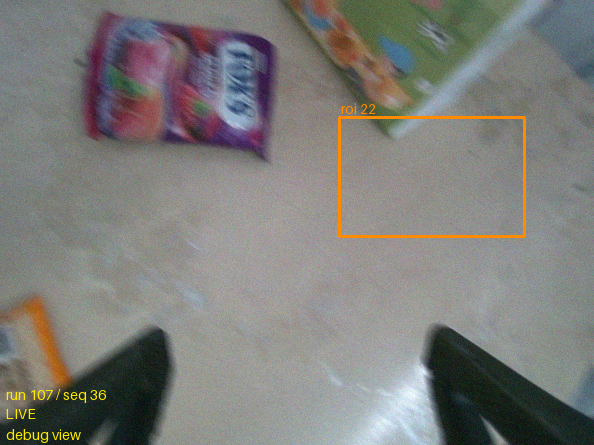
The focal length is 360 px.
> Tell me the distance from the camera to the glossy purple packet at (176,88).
around 29.9 centimetres
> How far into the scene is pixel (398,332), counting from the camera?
around 32.1 centimetres
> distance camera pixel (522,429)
around 6.0 centimetres
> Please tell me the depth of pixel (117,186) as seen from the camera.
around 29.8 centimetres
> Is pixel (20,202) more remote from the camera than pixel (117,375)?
yes
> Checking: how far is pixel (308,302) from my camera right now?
around 30.9 centimetres
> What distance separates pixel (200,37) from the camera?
around 33.4 centimetres
